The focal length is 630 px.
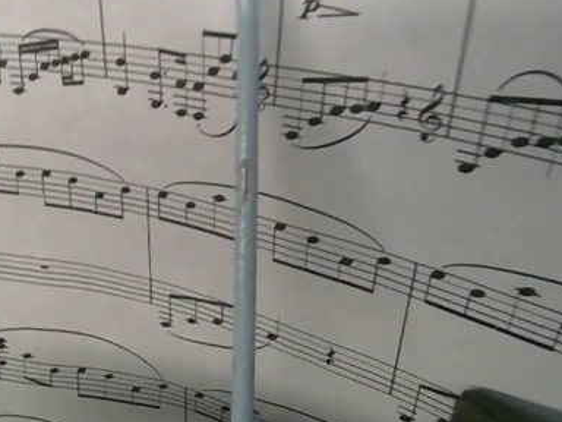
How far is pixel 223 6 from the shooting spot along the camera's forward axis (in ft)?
0.287

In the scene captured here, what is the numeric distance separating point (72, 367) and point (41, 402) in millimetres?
13

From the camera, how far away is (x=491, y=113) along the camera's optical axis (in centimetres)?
8.2

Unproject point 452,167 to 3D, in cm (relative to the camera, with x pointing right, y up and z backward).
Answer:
(2.1, 0.6, -8.6)

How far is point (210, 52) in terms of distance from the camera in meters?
0.091

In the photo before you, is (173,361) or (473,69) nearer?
(473,69)

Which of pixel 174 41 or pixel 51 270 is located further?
pixel 51 270

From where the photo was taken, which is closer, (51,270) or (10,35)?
(10,35)

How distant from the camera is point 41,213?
0.115 metres

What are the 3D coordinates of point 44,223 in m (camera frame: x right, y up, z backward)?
(-0.046, -0.002, -0.116)

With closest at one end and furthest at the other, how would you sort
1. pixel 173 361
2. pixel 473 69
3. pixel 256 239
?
pixel 473 69
pixel 256 239
pixel 173 361

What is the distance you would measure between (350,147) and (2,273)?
0.253 ft

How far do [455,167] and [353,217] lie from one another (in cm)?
1.6

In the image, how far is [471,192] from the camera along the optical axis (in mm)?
87

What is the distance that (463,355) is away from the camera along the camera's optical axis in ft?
0.318

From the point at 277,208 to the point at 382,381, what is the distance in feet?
0.108

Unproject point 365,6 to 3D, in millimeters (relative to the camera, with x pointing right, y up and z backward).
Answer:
(10, 25, -81)

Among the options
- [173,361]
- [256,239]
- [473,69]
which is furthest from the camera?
[173,361]

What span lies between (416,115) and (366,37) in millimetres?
12

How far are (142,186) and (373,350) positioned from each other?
0.046m

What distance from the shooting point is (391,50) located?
8.2 centimetres

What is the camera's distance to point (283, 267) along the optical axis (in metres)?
0.103

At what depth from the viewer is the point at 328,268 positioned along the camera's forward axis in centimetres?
10.0
